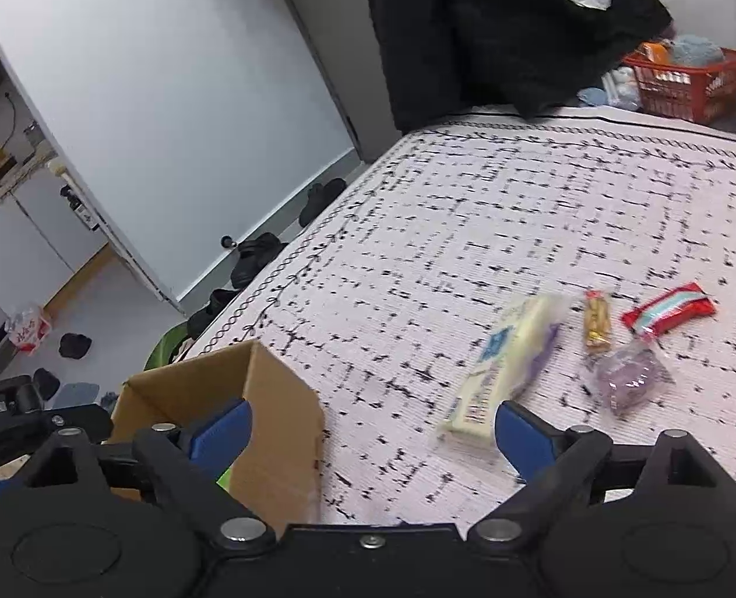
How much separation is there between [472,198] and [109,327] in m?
1.687

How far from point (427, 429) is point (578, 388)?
108mm

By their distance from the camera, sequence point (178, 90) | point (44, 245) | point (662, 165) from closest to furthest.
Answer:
point (662, 165), point (178, 90), point (44, 245)

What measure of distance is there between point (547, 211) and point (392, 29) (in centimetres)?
34.2

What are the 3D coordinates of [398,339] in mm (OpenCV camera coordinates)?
(25, 34, 360)

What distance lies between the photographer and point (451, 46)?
19.15 inches

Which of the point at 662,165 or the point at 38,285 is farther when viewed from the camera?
the point at 38,285

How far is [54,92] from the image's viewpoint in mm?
892

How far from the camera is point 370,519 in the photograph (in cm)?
25.9

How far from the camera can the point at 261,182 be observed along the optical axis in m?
1.458

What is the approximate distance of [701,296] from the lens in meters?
0.241

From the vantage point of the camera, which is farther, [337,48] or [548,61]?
[337,48]

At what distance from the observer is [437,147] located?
543mm

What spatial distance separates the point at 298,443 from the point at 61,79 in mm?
1259

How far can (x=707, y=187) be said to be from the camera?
31.2 centimetres

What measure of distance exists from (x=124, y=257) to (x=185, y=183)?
18.55 inches

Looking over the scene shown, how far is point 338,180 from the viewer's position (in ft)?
5.211

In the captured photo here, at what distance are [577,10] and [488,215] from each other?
1.219 ft

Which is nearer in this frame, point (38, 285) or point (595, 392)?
point (595, 392)

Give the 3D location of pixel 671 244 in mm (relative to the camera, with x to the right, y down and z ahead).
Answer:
(252, -46, 297)

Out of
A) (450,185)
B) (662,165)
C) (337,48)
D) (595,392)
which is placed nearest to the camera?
(595,392)

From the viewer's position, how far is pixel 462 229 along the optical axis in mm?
419

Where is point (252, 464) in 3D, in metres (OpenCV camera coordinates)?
(-0.065, 0.093, 0.226)
